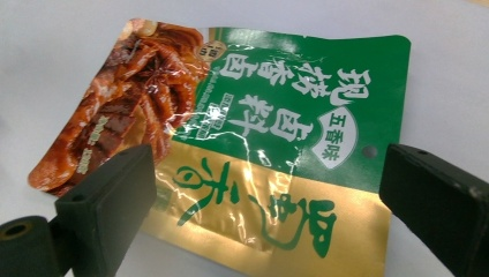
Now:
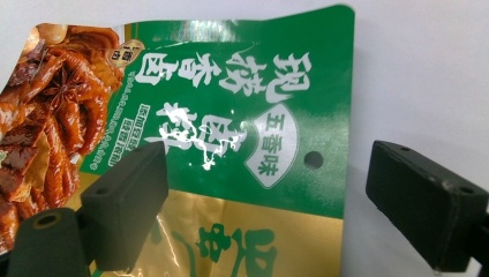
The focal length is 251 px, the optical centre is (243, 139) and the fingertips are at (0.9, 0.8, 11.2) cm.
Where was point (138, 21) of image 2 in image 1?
[222, 26]
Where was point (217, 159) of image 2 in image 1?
[288, 143]
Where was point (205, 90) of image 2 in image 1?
[280, 89]
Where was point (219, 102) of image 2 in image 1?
[291, 99]
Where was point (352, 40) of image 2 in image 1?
[407, 65]
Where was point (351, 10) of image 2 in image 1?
[408, 41]
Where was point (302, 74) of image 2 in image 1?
[362, 86]
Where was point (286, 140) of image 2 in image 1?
[347, 135]
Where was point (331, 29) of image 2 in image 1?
[389, 54]
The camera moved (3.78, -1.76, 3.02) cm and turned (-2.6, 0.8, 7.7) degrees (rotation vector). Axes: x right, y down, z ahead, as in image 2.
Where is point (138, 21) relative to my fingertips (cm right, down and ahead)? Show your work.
In image 1: (222, 26)
Lens distortion: small
Corrected for the turn = (222, 26) rotated by (2.6, -0.8, -7.7) degrees = (202, 16)
Parallax in x = 202 - 138 = 64 px
Pixels from centre = 202 - 243 = -41 px
Depth = (focal length · move right - pixels from centre · move ahead) / parallax = (251 · 3.78 - (-41) · 3.02) / 64 = (948.78 - (-123.82)) / 64 = 1072.6 / 64 = 16.8 cm
Right of the camera = (x - centre x) · depth / focal length = (138 - 243) · 16.8 / 251 = -7.0 cm
Down from the camera = (y - centre y) · depth / focal length = (21 - 139) · 16.8 / 251 = -7.9 cm
Offset = (right, down, depth) - fingertips = (-7.0, -7.9, 16.8) - (0.9, 0.8, 11.2) = (-7.9, -8.7, 5.6) cm
If I closed now, would that point be between the fingertips? no
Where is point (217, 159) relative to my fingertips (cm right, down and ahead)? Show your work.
In image 1: (288, 143)
Lens distortion: small
Corrected for the turn = (288, 143) rotated by (2.6, -0.8, -7.7) degrees = (284, 126)
Parallax in x = 284 - 217 = 67 px
Pixels from centre = 284 - 243 = 41 px
Depth = (focal length · move right - pixels from centre · move ahead) / parallax = (251 · 3.78 - 41 · 3.02) / 67 = (948.78 - 123.82) / 67 = 824.96 / 67 = 12.3 cm
Right of the camera = (x - centre x) · depth / focal length = (217 - 243) · 12.3 / 251 = -1.3 cm
Down from the camera = (y - centre y) · depth / focal length = (159 - 139) · 12.3 / 251 = 1.0 cm
Offset = (right, down, depth) - fingertips = (-1.3, 1.0, 12.3) - (0.9, 0.8, 11.2) = (-2.2, 0.2, 1.1) cm
If I closed now, would that point be between the fingertips? maybe
